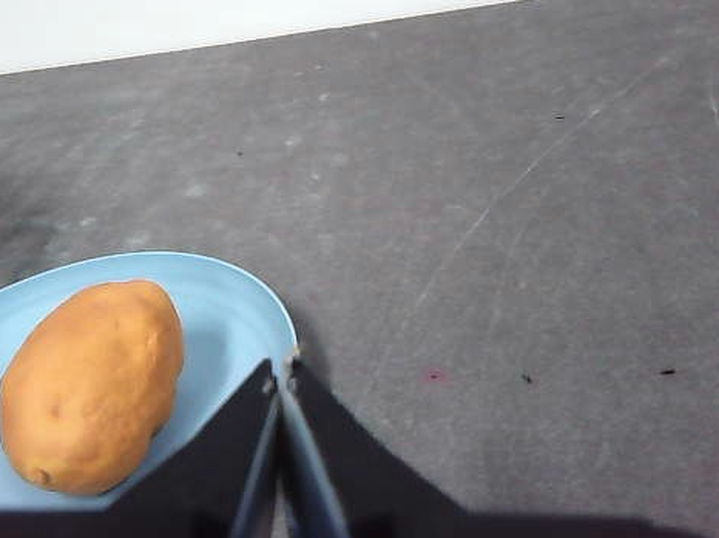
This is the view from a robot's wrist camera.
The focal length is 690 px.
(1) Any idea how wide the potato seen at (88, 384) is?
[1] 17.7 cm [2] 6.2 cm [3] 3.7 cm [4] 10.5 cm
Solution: 2
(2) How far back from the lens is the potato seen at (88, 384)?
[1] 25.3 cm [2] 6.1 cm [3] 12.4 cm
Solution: 1
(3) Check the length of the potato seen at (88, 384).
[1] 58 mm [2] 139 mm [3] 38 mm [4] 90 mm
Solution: 4
